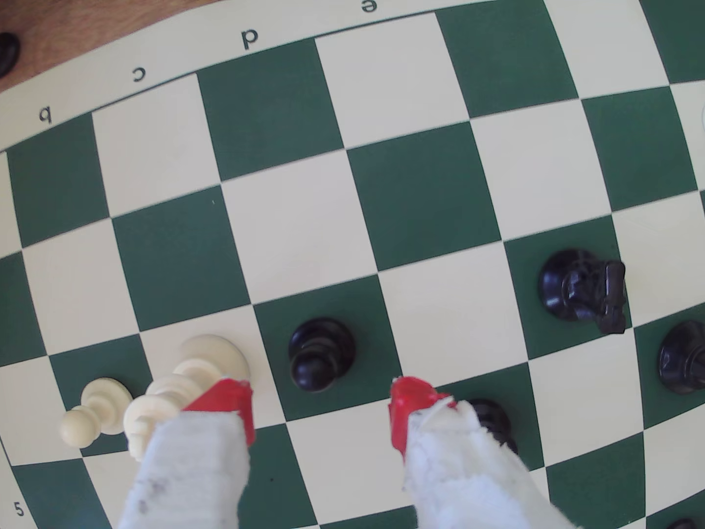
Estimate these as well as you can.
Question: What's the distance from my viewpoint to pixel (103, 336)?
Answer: 7.1 in

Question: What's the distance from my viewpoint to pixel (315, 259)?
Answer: 6.9 in

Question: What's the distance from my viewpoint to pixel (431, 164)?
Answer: 6.8 in

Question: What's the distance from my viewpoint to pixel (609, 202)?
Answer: 6.8 in

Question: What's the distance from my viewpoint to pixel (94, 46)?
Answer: 6.9 in

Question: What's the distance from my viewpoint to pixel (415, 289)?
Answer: 6.9 in

